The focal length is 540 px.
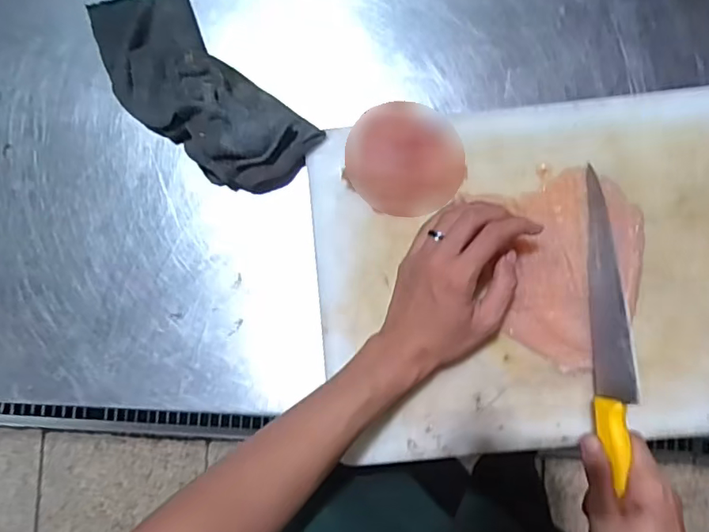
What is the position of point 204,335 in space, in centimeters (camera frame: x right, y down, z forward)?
(-13.6, 6.3, 49.9)

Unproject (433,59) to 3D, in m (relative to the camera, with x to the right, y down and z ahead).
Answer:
(0.073, -0.191, 0.502)

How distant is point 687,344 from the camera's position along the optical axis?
1.526 ft

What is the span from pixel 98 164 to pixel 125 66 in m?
0.09

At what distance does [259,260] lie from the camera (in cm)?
51.0

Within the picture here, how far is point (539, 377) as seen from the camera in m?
0.47

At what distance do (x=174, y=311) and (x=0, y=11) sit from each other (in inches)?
13.07

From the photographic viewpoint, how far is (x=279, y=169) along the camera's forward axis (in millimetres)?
487

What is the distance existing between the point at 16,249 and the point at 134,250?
110 mm

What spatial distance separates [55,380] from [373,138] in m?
0.36

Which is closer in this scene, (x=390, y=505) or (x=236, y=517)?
(x=236, y=517)

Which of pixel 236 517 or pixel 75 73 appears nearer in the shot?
pixel 236 517

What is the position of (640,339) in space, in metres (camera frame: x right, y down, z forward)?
(0.248, 0.063, 0.464)

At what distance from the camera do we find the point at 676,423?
458mm

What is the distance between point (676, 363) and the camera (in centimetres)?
46.4

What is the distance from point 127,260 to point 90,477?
1078mm

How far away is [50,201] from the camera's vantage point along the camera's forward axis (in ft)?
1.69

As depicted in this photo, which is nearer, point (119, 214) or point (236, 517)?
point (236, 517)

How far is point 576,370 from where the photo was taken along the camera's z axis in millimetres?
464

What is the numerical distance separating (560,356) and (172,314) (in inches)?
13.64

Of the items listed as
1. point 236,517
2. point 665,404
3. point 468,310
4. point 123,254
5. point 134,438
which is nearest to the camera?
point 236,517

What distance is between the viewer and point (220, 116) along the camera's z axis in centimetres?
47.3

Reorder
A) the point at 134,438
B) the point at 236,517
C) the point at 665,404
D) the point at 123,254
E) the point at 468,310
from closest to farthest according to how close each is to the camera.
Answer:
the point at 236,517 → the point at 468,310 → the point at 665,404 → the point at 123,254 → the point at 134,438
